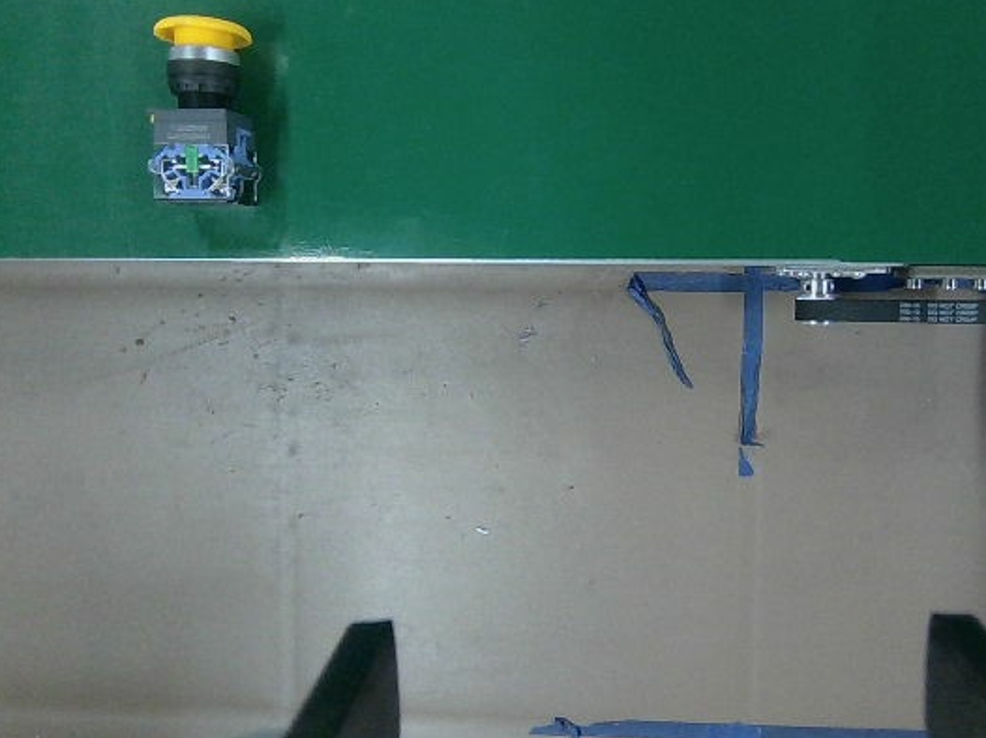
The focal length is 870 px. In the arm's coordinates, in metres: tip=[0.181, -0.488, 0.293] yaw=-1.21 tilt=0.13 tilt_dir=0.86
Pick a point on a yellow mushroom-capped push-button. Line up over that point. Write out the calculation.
Yellow mushroom-capped push-button: at (179, 29)
Spot straight below the gripper: (654, 446)
Gap right in the picture ≈ -0.202 m
Gap up in the picture ≈ 0.194 m
Picture right, in the arm's axes = (cos(yaw), sin(yaw)) = (cos(-1.21), sin(-1.21)) = (0.353, -0.936)
Picture up, in the arm's axes = (-sin(yaw), cos(yaw)) = (0.936, 0.353)
Move = gap right · picture right + gap up · picture up = -0.202 · (0.353, -0.936) + 0.194 · (0.936, 0.353) = (0.110, 0.258) m
New position = tip + move = (0.181, -0.488) + (0.110, 0.258) = (0.291, -0.230) m
Length of the move = √(0.110² + 0.258²) = 0.280 m
Lined up already (within 0.02 m)? 0.280 ≥ 0.02, so no
